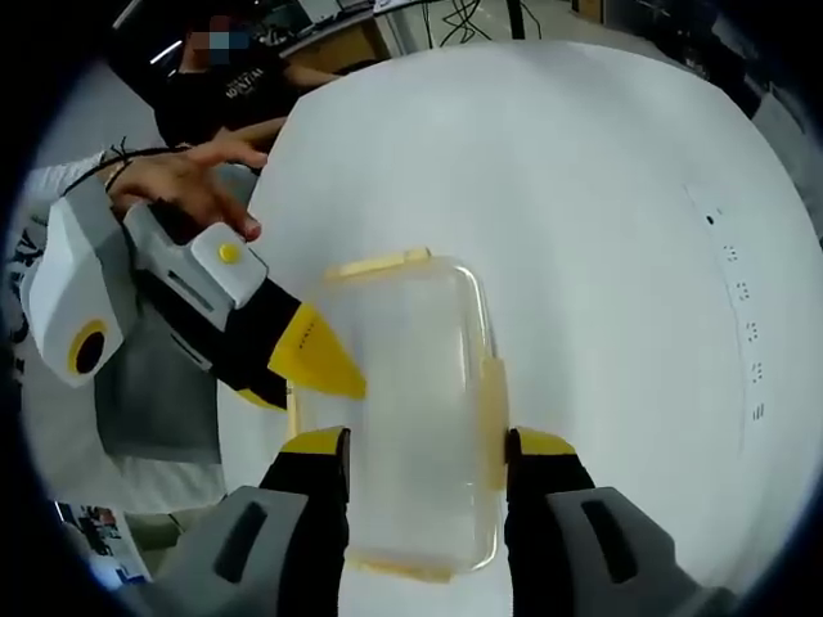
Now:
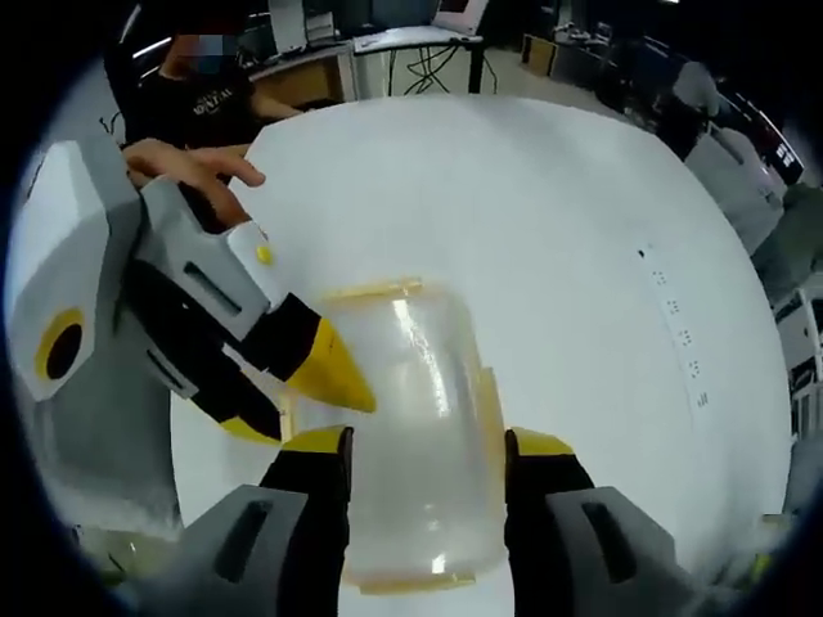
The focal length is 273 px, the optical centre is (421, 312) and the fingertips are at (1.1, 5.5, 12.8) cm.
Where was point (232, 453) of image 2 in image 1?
[266, 419]
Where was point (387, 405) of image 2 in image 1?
[391, 388]
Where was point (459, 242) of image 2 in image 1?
[486, 205]
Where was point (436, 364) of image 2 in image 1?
[442, 346]
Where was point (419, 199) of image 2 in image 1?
[449, 159]
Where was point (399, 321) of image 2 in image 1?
[404, 299]
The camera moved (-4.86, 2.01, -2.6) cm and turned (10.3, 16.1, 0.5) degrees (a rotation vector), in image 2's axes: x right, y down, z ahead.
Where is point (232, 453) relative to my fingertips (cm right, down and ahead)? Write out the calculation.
Match in image 1: (266, 419)
Lens distortion: significant, but it mostly cancels in the depth
Without the rotation = (266, 419) rotated by (-10.3, -16.1, -0.5) degrees = (114, 522)
Parallax in x = 114 - 232 = -118 px
Pixels from centre = 114 - 421 = -307 px
Depth = (focal length * move right - pixels from centre * move ahead) / parallax = (273 * (-4.86) - (-307) * (-2.6)) / (-118) = (-1326.78 - 798.2) / (-118) = -2124.98 / (-118) = 18.0 cm
Right of the camera ≈ -17.4 cm
Down from the camera ≈ 12.9 cm
Offset = (right, down, depth) - fingertips = (-17.4, 12.9, 18.0) - (1.1, 5.5, 12.8) = (-18.5, 7.4, 5.2) cm
Would the fingertips close on that exact spot? no
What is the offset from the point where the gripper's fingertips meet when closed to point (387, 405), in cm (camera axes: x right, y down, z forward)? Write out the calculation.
Match in image 1: (391, 388)
Lens distortion: small
Without the rotation = (391, 388) rotated by (-10.3, -16.1, -0.5) degrees = (304, 454)
Parallax in x = 304 - 387 = -83 px
Pixels from centre = 304 - 421 = -117 px
Depth = (focal length * move right - pixels from centre * move ahead) / parallax = (273 * (-4.86) - (-117) * (-2.6)) / (-83) = (-1326.78 - 304.2) / (-83) = -1630.98 / (-83) = 19.7 cm
Right of the camera ≈ -2.6 cm
Down from the camera ≈ 7.0 cm
Offset = (right, down, depth) - fingertips = (-2.6, 7.0, 19.7) - (1.1, 5.5, 12.8) = (-3.7, 1.5, 6.9) cm
Would the fingertips close on that exact spot? no
